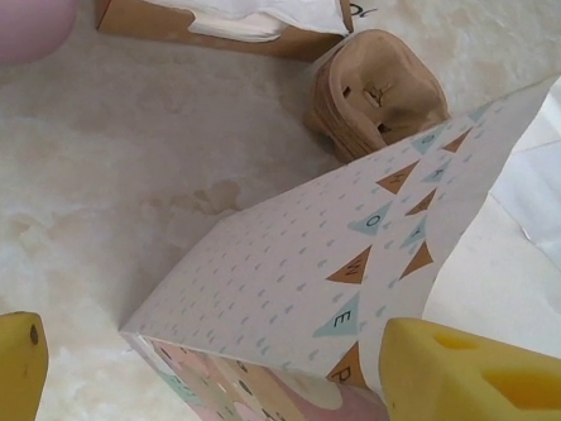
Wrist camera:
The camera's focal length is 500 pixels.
Would you say the paper bag at column 343, row 248 is left or right of the gripper? Reply in plain English.
In this image, the paper bag at column 343, row 248 sits on the gripper's right.

How far does the hand have to reach forward to get level with the paper bag at column 343, row 248? Reply in plain English.
Measured along the approach axis, the fingertips are short of the paper bag at column 343, row 248 by 0.062 m.

